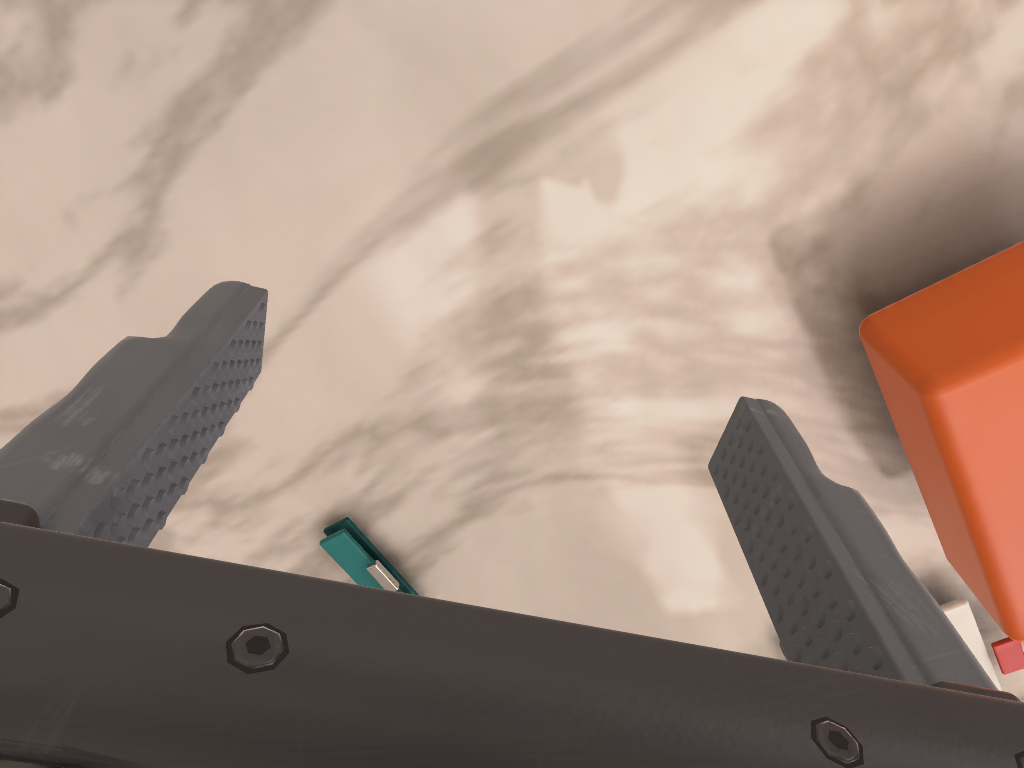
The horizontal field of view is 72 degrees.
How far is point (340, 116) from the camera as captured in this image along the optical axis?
0.776ft

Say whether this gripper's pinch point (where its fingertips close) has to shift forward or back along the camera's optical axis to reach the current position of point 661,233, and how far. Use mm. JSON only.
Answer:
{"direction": "forward", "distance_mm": 104}

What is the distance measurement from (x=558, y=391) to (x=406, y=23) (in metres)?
0.144

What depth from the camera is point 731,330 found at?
276mm

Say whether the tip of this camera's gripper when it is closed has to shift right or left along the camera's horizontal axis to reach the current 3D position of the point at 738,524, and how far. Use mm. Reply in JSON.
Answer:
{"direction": "right", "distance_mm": 48}

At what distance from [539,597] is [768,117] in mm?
234

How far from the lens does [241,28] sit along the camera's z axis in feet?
0.734

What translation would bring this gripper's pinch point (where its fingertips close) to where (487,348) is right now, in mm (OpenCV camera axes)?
(-8, -14, 126)

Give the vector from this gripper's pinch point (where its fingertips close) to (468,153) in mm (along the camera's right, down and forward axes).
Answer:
(-13, -79, 90)

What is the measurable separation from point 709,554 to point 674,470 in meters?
0.053

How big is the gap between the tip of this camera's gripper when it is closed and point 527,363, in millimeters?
130

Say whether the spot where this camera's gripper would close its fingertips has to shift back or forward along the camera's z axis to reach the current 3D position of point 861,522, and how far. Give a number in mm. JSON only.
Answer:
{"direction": "back", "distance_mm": 34}

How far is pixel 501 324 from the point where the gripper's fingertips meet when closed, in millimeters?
124

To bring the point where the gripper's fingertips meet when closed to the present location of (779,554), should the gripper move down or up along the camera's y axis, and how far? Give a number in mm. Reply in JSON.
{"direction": "down", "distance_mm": 30}

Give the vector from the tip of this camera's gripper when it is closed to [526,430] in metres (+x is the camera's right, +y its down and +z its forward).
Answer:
(0.008, 0.020, 0.145)

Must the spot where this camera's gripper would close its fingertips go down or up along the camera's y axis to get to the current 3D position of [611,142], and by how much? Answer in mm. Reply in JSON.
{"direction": "up", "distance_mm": 82}

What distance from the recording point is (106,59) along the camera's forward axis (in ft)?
0.747

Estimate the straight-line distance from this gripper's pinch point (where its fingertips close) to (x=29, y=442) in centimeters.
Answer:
8.8

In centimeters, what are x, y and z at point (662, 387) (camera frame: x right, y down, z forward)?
(6.1, 0.1, 28.8)

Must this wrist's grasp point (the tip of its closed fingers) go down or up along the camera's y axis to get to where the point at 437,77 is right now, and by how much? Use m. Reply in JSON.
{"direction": "up", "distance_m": 0.100}
